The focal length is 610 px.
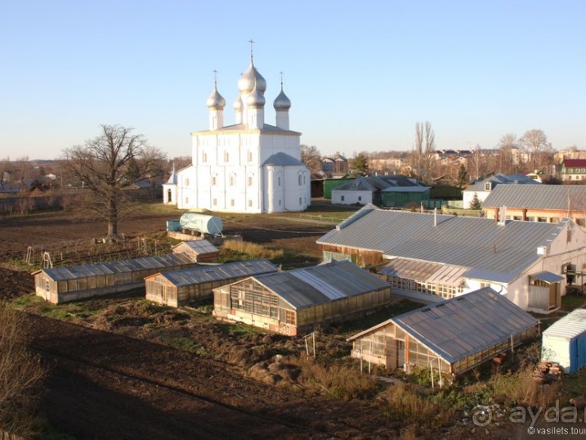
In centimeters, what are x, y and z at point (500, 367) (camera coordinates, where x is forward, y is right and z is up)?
(1774, 607, -431)

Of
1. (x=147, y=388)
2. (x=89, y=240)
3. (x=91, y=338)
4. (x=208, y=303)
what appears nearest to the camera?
(x=147, y=388)

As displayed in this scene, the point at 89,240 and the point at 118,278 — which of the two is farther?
the point at 89,240

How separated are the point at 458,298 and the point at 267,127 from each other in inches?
1864

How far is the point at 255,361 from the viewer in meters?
18.9

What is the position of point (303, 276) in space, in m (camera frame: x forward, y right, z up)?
(24.41, 0.43, -2.26)

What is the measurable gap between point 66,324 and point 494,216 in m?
34.3

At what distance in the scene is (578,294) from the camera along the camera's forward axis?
26851 millimetres

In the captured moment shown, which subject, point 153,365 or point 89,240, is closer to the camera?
point 153,365

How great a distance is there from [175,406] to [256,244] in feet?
78.5

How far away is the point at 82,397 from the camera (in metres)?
16.4

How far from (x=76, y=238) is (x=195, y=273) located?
22874 mm

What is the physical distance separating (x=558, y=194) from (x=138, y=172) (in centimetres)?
3149

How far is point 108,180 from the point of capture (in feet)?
135

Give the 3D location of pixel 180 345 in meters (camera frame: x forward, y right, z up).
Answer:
(20.85, -3.89, -4.32)

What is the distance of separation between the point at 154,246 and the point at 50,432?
26.4 meters

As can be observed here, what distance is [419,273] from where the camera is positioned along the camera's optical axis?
26781mm

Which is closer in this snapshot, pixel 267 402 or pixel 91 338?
pixel 267 402

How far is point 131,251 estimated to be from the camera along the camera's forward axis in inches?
1521

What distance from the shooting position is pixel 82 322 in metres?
24.0

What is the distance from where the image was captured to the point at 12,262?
36377mm

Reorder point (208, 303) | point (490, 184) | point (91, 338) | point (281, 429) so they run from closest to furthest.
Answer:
point (281, 429) → point (91, 338) → point (208, 303) → point (490, 184)

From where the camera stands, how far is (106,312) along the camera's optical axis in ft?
82.0
